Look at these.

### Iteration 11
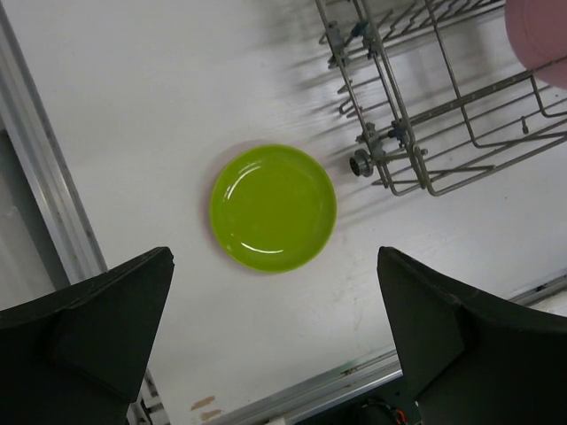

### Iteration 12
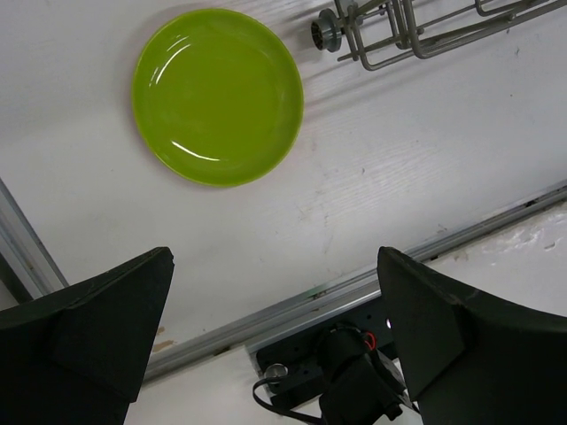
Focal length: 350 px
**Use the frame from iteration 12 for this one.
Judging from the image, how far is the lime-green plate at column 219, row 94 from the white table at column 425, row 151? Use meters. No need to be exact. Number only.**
0.24

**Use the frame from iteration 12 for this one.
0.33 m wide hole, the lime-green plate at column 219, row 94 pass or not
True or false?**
True.

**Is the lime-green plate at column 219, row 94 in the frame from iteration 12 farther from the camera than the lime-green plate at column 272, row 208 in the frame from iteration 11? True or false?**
False.

